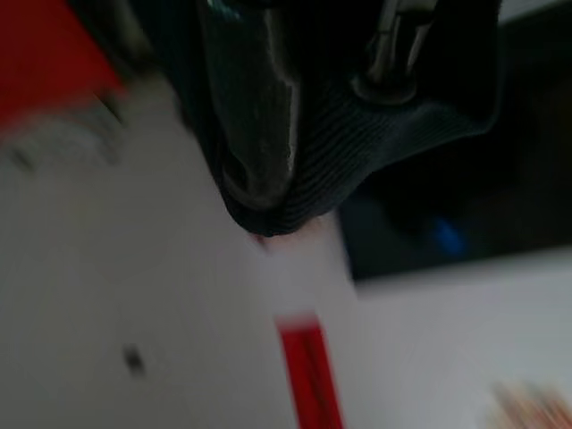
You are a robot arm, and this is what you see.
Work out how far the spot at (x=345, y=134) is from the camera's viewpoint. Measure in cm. 7.6 cm.
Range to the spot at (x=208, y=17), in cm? 7.5 cm.
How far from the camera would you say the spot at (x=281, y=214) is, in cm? 8.0 cm.
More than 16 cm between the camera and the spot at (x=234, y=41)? No.
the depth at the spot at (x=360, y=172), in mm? 78 mm.
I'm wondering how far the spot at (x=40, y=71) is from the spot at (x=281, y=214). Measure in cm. 109.5 cm.
